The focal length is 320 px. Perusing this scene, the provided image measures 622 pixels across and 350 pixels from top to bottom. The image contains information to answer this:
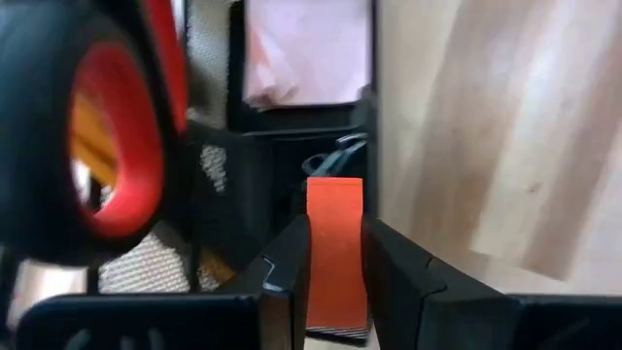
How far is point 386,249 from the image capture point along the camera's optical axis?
0.259 feet

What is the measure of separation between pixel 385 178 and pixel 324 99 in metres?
0.061

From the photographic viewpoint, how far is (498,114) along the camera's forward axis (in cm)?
17.1

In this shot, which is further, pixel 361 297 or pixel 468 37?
pixel 468 37

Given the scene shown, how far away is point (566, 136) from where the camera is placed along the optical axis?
16.0 centimetres

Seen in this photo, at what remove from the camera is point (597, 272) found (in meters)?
0.153

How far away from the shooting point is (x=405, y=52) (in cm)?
18.8

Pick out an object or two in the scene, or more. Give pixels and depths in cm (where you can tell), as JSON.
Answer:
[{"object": "orange-handled scissors", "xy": [116, 146]}, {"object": "orange-yellow pencil", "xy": [86, 136]}, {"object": "red clip", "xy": [334, 210], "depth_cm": 10.0}]

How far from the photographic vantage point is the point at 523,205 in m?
0.165

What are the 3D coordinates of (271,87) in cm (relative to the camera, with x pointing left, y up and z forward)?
(2.7, 5.8, 20.3)

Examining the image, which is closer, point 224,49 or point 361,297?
point 361,297

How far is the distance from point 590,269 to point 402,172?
103 millimetres

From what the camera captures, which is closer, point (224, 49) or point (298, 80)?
point (298, 80)

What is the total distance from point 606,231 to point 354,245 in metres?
0.142

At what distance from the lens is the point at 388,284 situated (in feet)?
0.255

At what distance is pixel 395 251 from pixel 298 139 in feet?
0.431

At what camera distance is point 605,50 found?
0.508 ft

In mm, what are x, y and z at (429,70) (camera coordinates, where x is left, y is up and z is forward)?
(-68, 63, 183)
